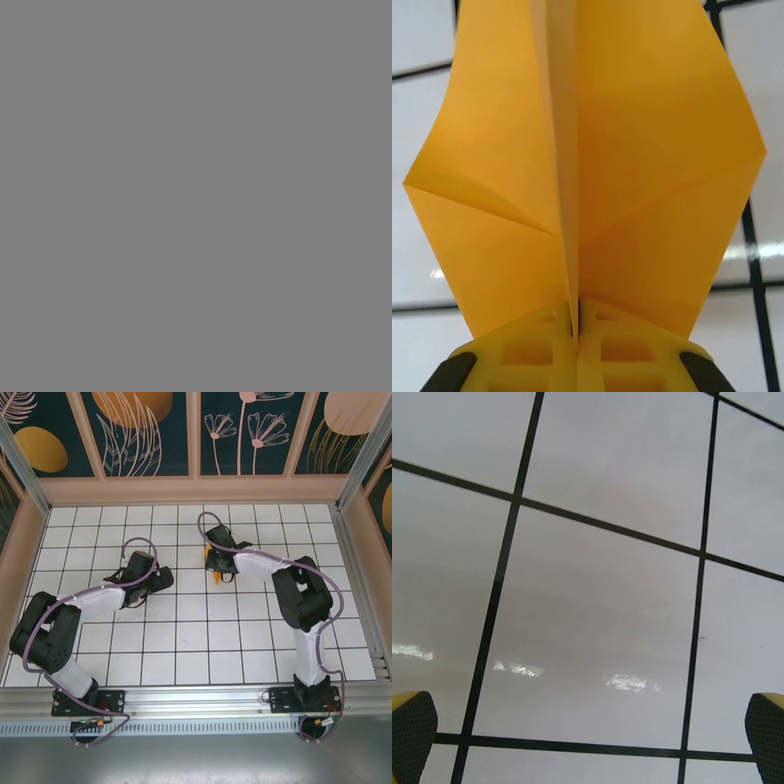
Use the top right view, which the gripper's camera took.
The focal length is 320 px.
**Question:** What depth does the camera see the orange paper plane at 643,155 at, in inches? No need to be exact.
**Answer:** 4in.

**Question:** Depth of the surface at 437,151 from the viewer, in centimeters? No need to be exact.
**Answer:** 10cm.

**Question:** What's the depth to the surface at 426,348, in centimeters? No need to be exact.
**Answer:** 13cm.

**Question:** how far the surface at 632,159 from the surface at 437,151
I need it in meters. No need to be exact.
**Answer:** 0.06m.

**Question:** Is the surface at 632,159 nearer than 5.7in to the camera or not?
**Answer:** Yes.

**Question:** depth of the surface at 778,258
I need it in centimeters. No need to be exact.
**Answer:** 11cm.

